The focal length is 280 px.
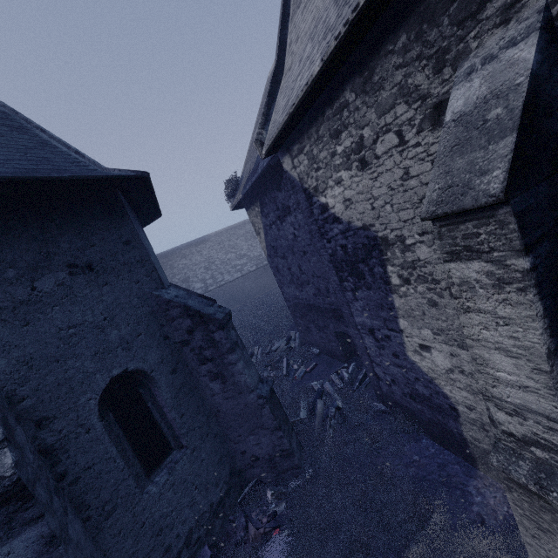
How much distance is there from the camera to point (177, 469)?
5074mm

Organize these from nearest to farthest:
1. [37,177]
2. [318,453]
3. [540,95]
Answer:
[540,95] → [37,177] → [318,453]

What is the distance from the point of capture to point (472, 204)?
6.67ft

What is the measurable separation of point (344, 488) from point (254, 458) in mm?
1948

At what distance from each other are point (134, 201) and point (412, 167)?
20.7ft

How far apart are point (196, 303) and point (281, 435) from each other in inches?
131

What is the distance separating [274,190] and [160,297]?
5120 millimetres

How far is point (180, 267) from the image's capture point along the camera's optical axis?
107ft

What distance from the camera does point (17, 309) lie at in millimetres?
3891

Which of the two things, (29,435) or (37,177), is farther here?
(37,177)

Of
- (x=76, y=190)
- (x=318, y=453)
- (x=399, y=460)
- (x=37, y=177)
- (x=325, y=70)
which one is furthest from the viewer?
(x=318, y=453)

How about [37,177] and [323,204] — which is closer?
[37,177]

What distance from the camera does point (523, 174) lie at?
191 cm

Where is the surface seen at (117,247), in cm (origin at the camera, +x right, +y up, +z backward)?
(-306, 60, -528)

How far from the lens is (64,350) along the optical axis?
420 centimetres

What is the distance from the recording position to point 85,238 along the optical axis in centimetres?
487

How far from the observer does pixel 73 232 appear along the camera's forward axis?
187 inches

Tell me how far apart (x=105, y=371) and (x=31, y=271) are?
1871mm

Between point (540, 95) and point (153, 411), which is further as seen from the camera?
point (153, 411)

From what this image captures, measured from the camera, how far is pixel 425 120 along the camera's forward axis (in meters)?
3.14

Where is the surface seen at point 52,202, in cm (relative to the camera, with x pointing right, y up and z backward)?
(-373, 126, -460)

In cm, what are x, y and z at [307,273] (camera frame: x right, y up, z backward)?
(95, 19, -939)

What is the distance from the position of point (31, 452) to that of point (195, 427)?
8.86ft
